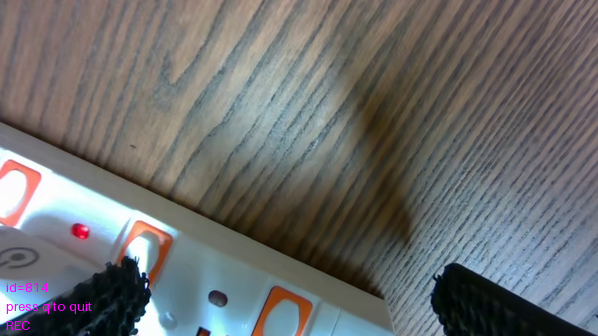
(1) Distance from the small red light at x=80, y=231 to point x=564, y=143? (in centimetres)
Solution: 16.9
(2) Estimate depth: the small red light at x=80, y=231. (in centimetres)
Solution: 10.6
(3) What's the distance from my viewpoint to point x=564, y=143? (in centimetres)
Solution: 10.1
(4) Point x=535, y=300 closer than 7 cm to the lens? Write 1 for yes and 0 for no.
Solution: 0
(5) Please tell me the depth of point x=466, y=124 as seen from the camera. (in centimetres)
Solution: 10.5
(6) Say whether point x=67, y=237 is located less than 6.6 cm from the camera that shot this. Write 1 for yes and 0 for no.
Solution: 0
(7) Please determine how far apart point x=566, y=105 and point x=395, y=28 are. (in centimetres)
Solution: 6.2
